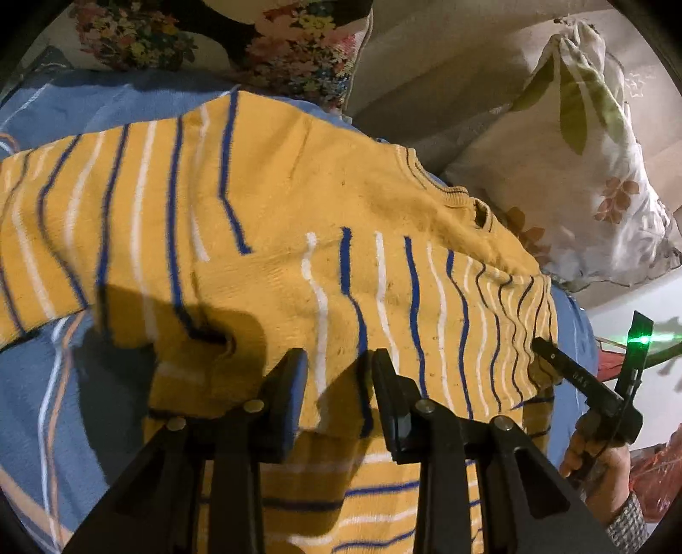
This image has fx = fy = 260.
[INFO] the spot at column 344, row 411 z distance from camera: 11 cm
[INFO] closer: the spot at column 511, row 236 or the spot at column 430, row 230: the spot at column 430, row 230
[INFO] lens-to-spot at column 339, row 348 distance: 12 cm
[INFO] depth at the spot at column 239, row 271: 11 cm
[INFO] the spot at column 278, row 494 depth value: 9 cm
[INFO] lens-to-spot at column 442, row 178 distance: 28 cm
